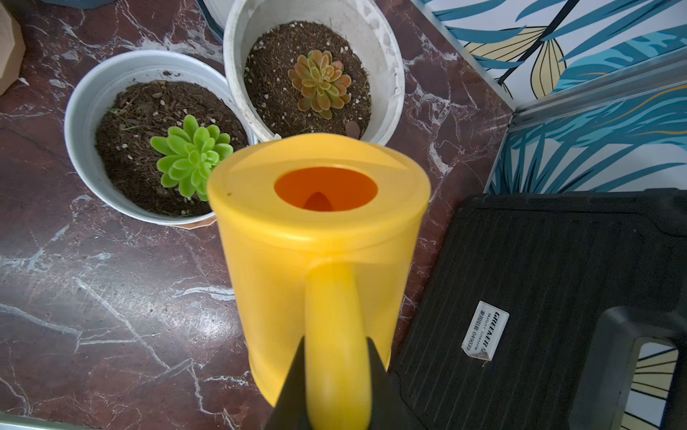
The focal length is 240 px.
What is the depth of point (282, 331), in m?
0.095
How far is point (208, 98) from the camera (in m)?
0.235
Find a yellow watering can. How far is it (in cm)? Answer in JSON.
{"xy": [304, 226], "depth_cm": 7.1}
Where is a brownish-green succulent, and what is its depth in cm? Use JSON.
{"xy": [318, 78], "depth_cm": 23.7}
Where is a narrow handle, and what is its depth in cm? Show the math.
Pixel: (337, 363)
Opposite edges: (305, 347), (367, 346)
Size in pixels = sqrt((367 - 305)^2 + (347 - 346)^2) = 62 px
Physical size ≈ 1.5 cm
Distance = focal length * physical size / size in pixels = 240 * 1.5 / 62 = 5.8 cm
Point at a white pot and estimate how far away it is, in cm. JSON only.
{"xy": [137, 66], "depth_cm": 19.5}
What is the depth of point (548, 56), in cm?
43.6
